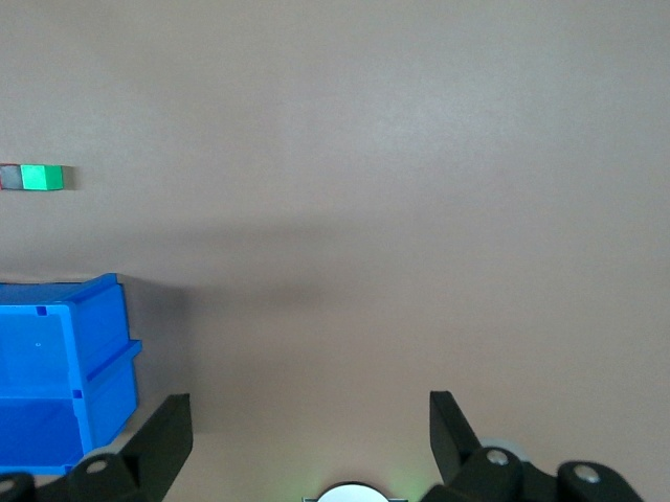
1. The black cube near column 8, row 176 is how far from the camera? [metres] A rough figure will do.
0.58
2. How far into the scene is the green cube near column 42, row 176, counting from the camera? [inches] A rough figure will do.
23
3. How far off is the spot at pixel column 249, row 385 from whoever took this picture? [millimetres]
680
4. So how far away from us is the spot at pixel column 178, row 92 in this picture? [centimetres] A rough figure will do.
58
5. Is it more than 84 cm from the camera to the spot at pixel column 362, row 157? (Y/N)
N
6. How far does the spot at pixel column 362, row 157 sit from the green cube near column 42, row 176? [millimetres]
461
